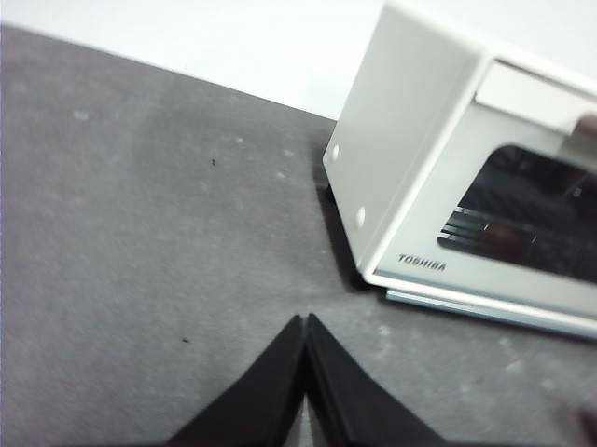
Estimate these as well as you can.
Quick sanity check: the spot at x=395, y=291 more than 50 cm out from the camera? nope
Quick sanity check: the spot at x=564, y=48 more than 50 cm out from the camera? yep
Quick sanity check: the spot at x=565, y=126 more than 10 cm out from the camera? yep
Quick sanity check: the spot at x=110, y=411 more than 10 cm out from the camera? yep
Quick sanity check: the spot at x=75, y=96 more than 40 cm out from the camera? yep
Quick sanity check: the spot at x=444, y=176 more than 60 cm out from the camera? nope
